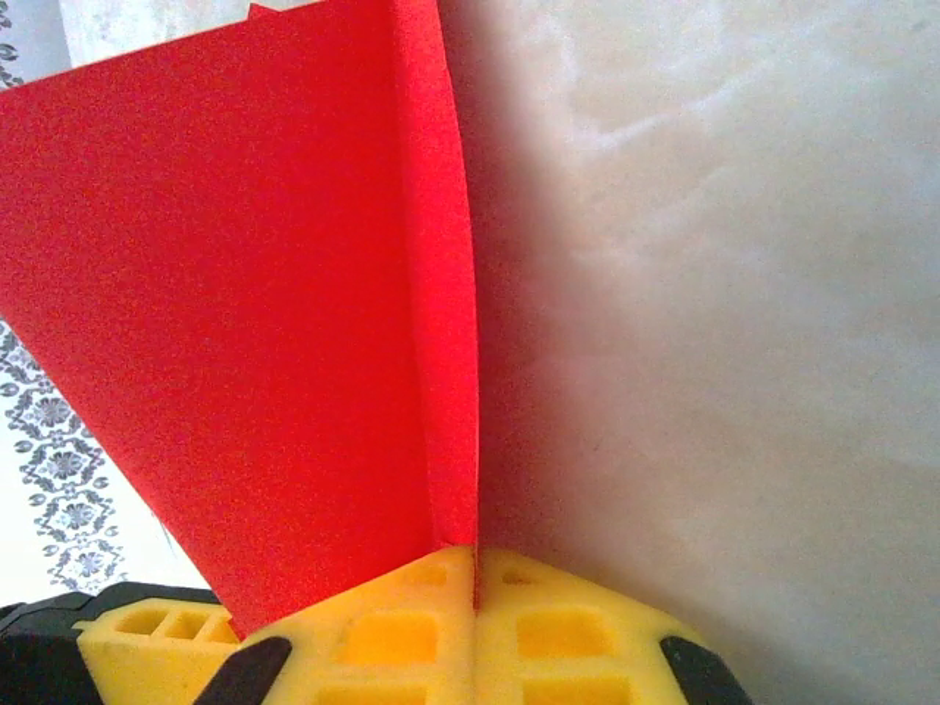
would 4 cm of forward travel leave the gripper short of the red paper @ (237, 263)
no
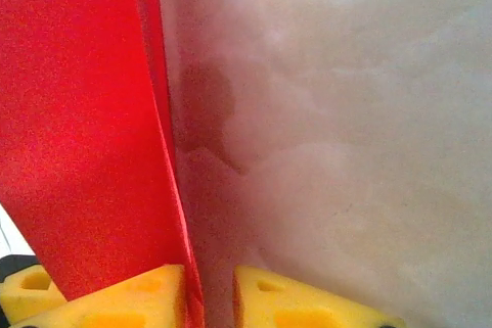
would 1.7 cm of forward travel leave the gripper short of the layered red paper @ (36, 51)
yes
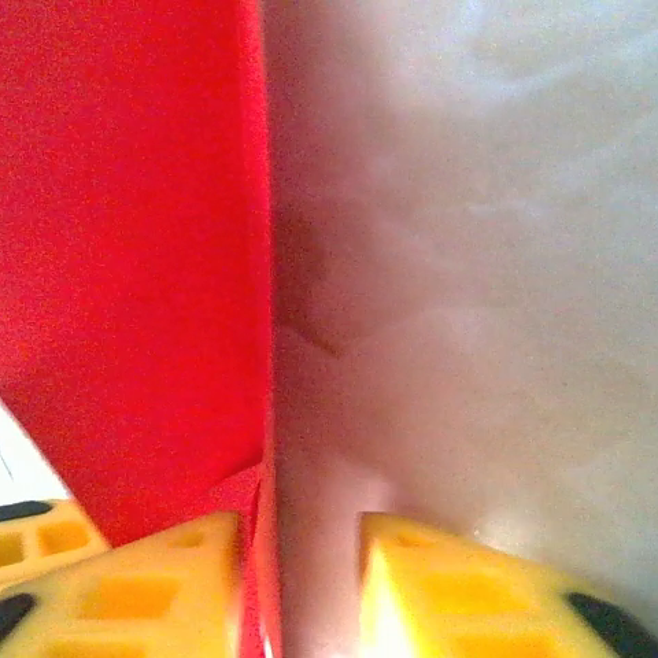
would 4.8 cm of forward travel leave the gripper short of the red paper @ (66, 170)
no
